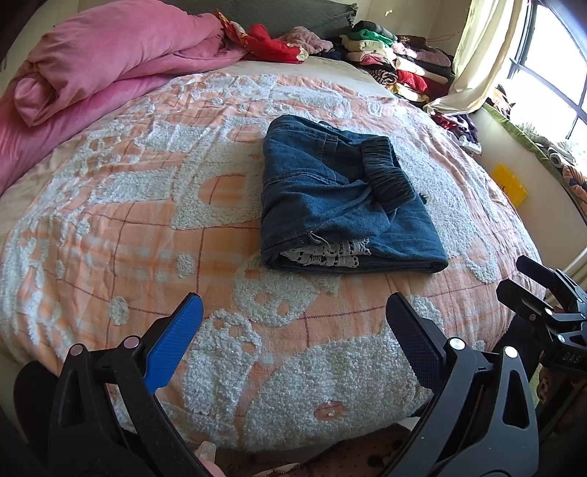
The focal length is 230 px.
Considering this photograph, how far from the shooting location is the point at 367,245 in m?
0.17

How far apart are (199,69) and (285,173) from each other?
2.082 feet

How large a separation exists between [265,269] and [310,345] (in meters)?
0.06

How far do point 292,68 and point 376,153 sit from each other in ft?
2.56

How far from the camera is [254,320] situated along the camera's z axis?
146mm

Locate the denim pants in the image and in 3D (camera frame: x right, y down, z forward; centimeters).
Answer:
(341,198), at (3.5, -2.7, 15.8)

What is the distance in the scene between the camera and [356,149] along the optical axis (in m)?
0.21

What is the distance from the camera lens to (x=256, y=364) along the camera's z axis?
131mm

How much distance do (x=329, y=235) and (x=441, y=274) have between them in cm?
14.8

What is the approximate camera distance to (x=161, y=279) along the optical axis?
5.71 inches

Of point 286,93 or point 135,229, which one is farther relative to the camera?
point 286,93

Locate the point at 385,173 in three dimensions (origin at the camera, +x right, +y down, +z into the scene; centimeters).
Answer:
(7.8, -5.3, 17.4)

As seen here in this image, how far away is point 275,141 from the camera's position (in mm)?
207

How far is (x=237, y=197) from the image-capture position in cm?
20.1

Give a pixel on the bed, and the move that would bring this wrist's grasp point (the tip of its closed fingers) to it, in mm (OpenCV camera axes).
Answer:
[147,228], offset (-122, -42, 33)

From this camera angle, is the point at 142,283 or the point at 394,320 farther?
the point at 142,283

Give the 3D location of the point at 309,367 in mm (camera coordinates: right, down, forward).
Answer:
(12, 90, 136)

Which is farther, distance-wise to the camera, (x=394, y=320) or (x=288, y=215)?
(x=288, y=215)

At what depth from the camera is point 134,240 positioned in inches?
6.09
